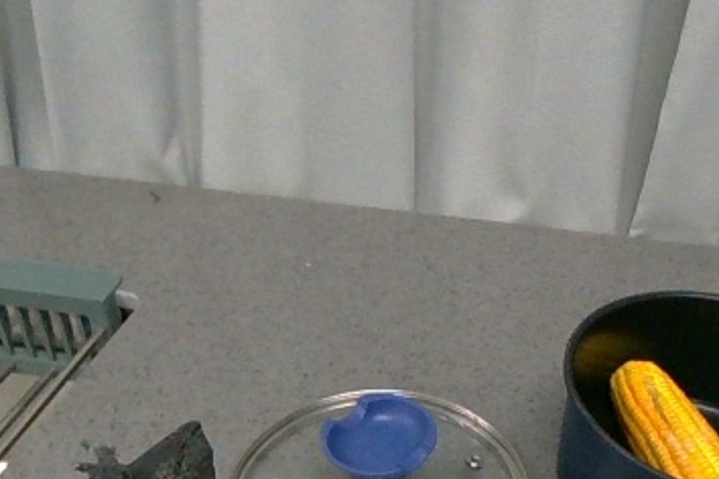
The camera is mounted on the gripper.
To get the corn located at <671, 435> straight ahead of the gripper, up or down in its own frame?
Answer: down
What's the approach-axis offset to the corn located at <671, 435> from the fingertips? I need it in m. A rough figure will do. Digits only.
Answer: 0.26
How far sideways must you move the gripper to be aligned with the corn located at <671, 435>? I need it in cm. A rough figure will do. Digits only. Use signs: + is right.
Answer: +10
